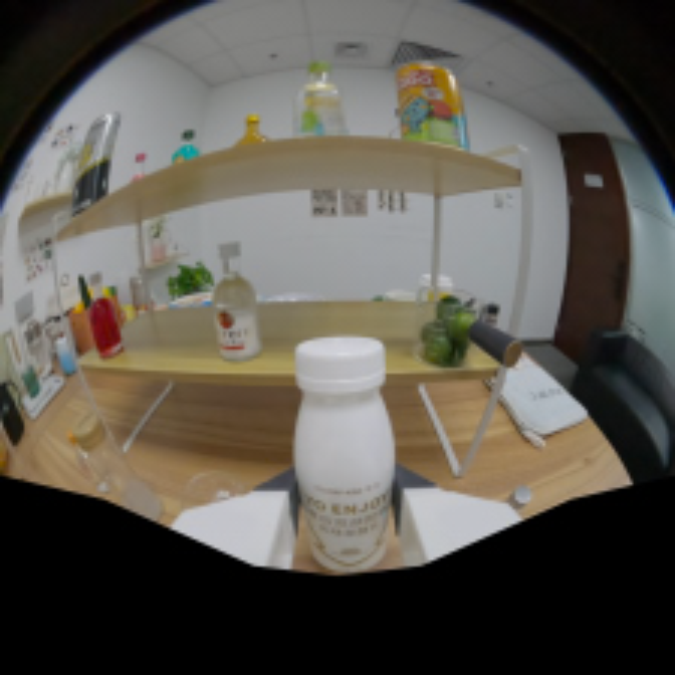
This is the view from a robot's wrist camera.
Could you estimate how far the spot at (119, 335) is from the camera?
The camera is 22.6 cm from the spot at (119, 335).
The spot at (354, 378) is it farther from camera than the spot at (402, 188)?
No.
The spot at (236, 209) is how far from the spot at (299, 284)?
My estimate is 80.9 cm.
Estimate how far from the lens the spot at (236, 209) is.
Around 176.8 cm.
